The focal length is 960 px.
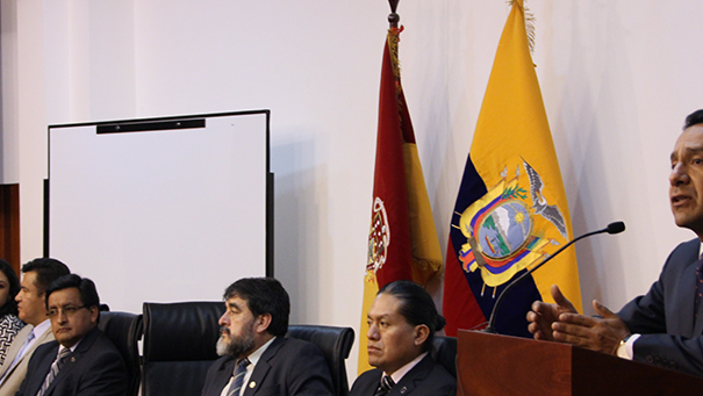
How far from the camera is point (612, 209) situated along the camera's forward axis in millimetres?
3621

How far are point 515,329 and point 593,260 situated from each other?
0.43m

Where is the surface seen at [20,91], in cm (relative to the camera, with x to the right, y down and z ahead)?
(-214, -69, 619)

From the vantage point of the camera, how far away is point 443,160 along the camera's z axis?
4.41 m

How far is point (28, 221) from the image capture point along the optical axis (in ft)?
20.0

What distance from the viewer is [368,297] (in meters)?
4.12

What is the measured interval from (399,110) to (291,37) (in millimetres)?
1163

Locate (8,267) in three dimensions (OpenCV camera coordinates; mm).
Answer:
(-1805, 367, 5014)

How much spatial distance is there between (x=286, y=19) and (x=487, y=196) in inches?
77.0

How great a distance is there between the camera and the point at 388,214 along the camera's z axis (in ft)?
13.5

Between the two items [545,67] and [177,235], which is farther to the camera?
[177,235]

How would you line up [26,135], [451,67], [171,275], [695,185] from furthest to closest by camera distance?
[26,135] > [171,275] > [451,67] > [695,185]

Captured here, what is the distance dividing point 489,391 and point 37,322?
321 cm

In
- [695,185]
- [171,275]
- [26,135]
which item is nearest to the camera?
[695,185]

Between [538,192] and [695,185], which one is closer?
[695,185]

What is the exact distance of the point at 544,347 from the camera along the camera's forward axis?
5.66 ft

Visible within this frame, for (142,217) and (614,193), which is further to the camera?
(142,217)

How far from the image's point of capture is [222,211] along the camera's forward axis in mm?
5004

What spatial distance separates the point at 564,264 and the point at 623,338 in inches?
63.1

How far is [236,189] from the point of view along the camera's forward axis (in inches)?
195

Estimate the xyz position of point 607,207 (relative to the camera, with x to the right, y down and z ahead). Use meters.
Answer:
(0.96, 0.04, 3.64)

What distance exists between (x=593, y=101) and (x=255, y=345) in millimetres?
1590

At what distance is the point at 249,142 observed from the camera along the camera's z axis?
4917mm
